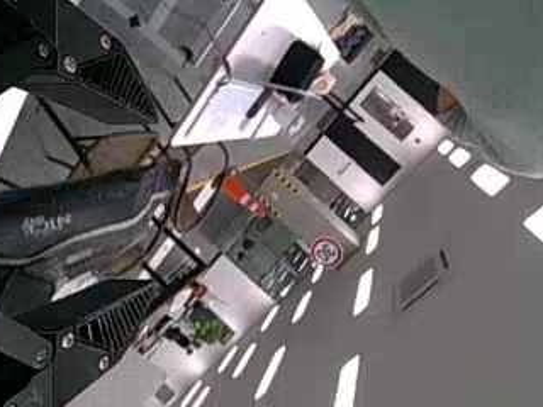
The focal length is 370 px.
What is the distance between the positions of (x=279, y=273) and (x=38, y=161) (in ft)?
24.889

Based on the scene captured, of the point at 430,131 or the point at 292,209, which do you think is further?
the point at 430,131

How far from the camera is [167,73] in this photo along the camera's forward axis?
219.1 cm

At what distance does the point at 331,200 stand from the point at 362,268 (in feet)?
12.105

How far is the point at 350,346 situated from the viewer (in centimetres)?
437.8

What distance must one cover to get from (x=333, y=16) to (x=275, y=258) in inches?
247.32

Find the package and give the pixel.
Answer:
[75, 224]

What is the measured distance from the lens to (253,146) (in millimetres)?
5663

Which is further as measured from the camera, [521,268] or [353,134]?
[353,134]

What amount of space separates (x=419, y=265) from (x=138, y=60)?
12.957 feet

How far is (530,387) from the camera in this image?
6.652 feet

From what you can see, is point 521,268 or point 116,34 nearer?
point 116,34

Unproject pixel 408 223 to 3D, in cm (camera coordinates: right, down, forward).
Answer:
(233.3, 33.4, 619.0)

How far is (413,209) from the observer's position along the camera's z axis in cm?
657.0

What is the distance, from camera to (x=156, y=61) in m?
2.027

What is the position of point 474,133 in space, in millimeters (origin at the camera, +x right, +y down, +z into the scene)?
(458, -159, 811)

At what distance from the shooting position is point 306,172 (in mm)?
9880

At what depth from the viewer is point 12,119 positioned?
0.519 metres
